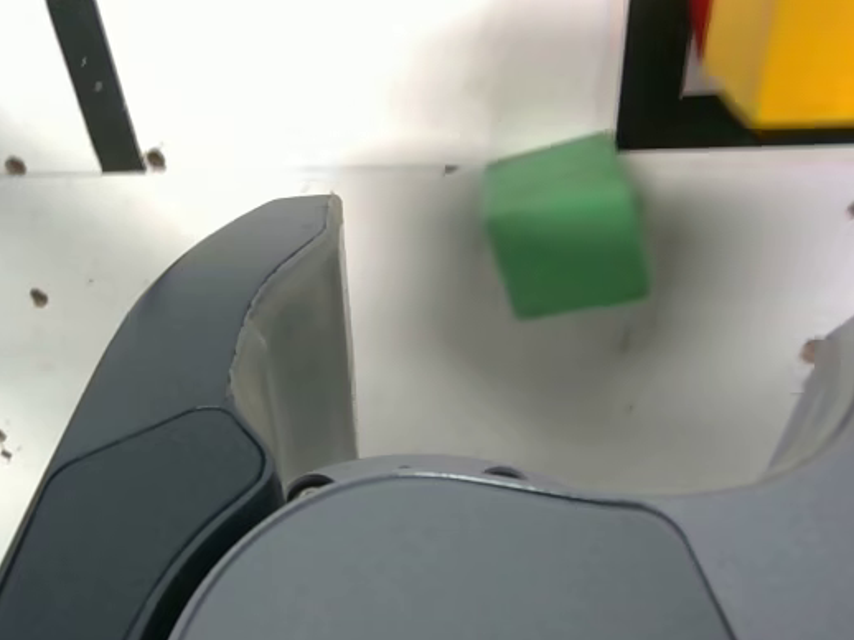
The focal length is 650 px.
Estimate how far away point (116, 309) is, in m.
0.29
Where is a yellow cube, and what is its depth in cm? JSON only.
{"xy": [788, 14], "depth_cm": 11.1}
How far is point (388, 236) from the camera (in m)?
0.24
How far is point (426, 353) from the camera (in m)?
0.27
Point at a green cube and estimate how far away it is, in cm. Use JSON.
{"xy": [564, 231], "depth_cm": 18.0}
